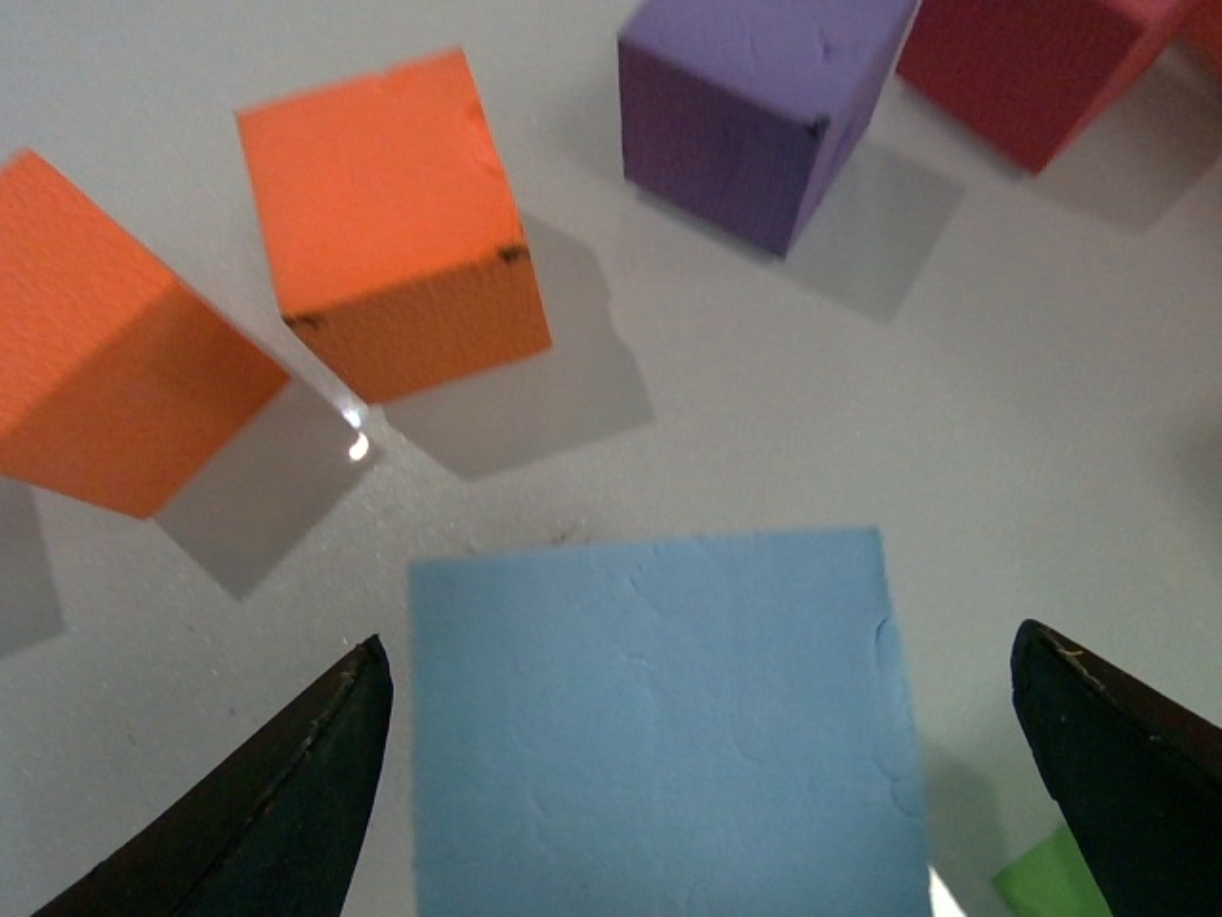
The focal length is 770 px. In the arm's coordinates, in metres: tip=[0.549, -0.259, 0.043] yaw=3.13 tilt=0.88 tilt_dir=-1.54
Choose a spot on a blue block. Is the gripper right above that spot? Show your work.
Blue block: pixel (663, 726)
Spot straight below the gripper: (677, 630)
Offset right in the image ≈ -0.003 m
Offset up in the image ≈ -0.013 m
Image right, in the arm's axes = (cos(yaw), sin(yaw)) = (cos(3.13), sin(3.13)) = (-1.000, 0.012)
Image up, in the arm's axes = (-sin(yaw), cos(yaw)) = (-0.012, -1.000)
Move = offset right × image right + offset up × image up = -0.003 × (-1.000, 0.012) + (-0.013) × (-0.012, -1.000) = (0.003, 0.013) m
New position = tip + move = (0.549, -0.259) + (0.003, 0.013) = (0.552, -0.246) m
Distance to move = √(0.003² + 0.013²) = 0.013 m
Lined up (within 0.02 m)? 0.013 < 0.02, so yes
